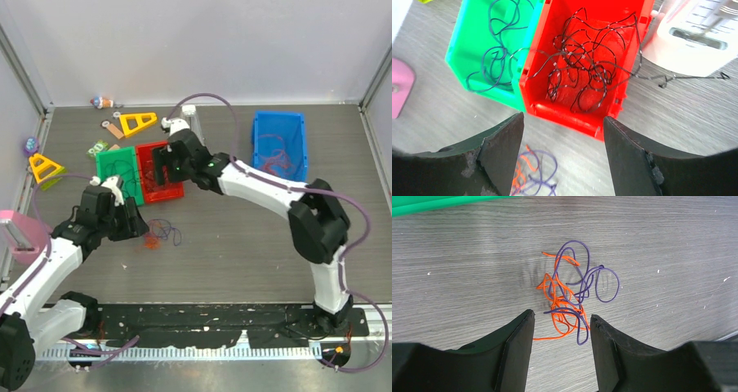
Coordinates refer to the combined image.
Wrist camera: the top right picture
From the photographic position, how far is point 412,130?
1.176ft

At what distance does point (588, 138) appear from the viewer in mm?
270

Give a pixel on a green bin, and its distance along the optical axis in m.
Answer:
(471, 41), 0.265 m

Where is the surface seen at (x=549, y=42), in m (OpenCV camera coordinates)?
(-0.022, -0.077, 0.241)

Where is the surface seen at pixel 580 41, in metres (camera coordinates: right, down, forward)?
(0.022, -0.089, 0.274)

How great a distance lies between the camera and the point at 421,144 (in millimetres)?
351

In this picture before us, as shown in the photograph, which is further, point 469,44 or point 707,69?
point 469,44

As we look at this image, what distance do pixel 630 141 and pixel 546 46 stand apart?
18.2 centimetres

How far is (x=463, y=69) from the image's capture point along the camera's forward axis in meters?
0.27

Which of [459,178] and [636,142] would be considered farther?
[636,142]

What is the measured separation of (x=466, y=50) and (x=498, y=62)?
0.192 ft

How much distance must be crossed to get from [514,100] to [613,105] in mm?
141

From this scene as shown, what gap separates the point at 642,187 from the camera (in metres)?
0.07

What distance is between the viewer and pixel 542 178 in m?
0.28

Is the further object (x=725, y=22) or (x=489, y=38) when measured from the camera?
(x=489, y=38)

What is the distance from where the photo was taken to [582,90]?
0.27m

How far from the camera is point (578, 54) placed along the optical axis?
10.75 inches

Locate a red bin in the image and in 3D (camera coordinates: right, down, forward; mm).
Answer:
(567, 114), at (2, 21, 235)

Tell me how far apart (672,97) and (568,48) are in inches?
6.58
